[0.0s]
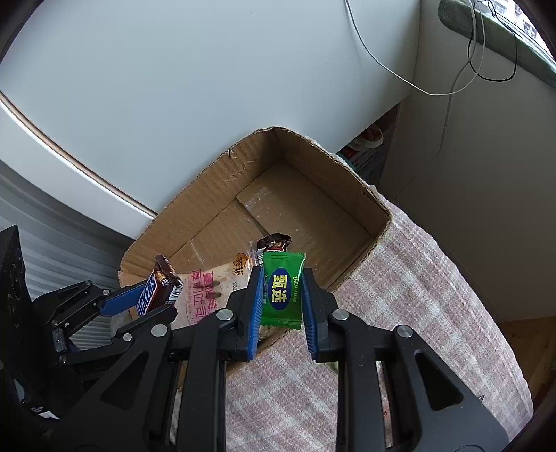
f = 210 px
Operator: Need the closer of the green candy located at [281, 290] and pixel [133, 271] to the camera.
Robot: The green candy located at [281, 290].
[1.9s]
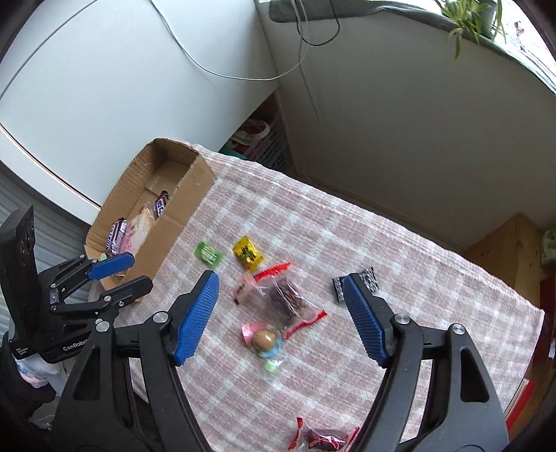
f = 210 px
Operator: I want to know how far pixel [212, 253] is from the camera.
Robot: 28 cm.
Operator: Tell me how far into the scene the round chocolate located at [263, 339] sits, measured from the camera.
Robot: 21 cm.
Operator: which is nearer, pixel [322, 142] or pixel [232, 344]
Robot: Pixel [232, 344].
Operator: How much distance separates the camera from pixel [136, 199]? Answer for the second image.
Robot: 37 cm.
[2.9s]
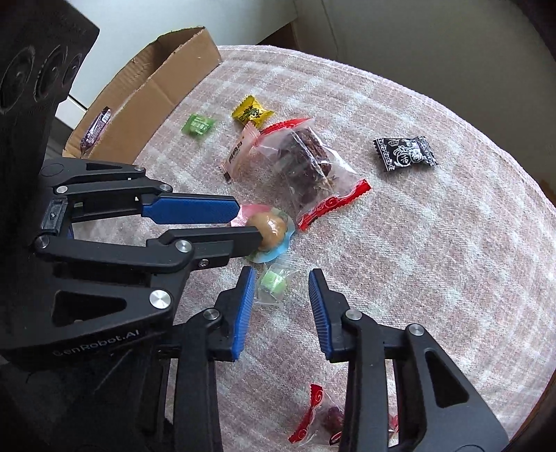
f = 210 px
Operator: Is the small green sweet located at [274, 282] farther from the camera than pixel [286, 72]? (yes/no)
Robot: No.
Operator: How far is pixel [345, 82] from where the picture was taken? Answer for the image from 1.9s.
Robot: 48 cm.
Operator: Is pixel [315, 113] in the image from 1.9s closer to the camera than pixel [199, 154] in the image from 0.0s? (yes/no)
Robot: No.
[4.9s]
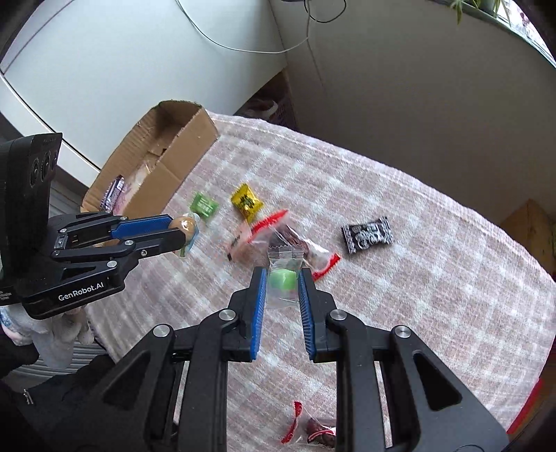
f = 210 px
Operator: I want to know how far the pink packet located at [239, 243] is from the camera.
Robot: 21 cm.
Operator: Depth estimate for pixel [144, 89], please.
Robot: 30 cm.
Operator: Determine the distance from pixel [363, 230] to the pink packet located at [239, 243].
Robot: 12 cm.
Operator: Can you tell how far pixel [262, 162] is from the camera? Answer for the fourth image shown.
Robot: 27 cm.
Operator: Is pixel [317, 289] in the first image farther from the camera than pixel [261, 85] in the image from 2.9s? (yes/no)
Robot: No.
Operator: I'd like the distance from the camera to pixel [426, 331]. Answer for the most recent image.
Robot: 15 cm.
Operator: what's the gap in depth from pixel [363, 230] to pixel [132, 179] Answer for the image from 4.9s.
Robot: 8 cm.
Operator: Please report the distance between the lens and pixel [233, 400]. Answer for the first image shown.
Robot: 17 cm.
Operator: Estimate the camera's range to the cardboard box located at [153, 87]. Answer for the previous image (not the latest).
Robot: 18 cm.
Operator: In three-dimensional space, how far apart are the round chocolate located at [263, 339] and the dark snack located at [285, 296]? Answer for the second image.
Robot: 6 cm.
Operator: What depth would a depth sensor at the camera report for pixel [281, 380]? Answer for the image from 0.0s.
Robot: 18 cm.
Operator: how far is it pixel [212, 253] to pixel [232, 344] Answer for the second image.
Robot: 13 cm.
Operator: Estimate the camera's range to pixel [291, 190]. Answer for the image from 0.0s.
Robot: 25 cm.
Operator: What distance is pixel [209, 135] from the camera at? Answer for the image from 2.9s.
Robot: 19 cm.
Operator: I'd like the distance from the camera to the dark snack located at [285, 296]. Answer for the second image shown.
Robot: 22 cm.
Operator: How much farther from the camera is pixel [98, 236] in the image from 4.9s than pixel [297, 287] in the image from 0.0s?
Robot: 3 cm.
